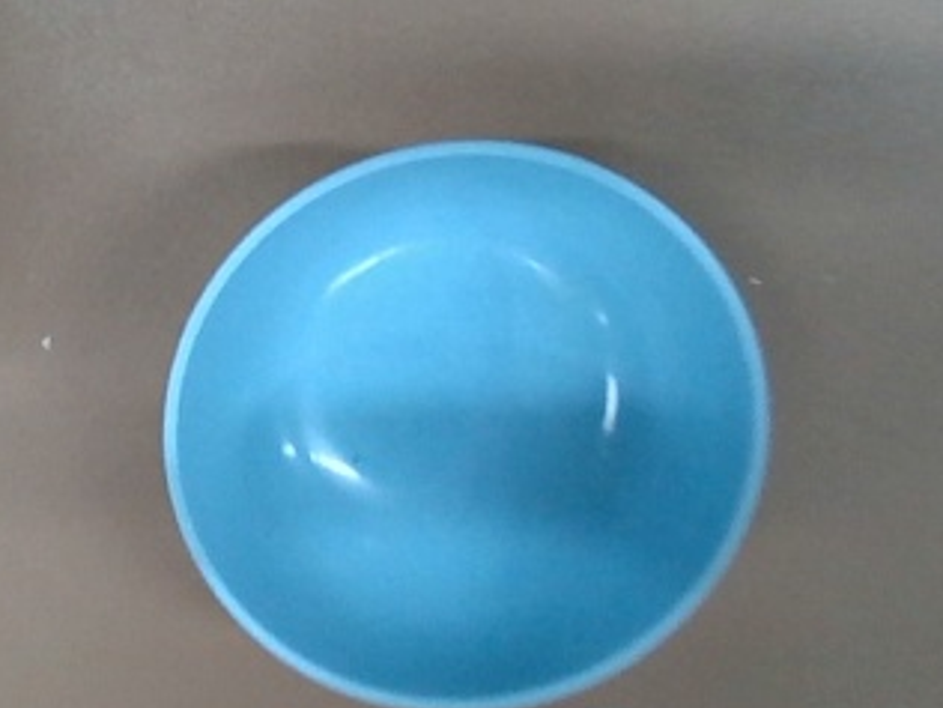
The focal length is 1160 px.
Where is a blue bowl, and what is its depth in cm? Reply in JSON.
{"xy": [467, 392], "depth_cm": 29.0}
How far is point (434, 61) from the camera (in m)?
0.284
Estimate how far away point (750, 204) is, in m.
0.293
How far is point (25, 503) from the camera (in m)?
0.313
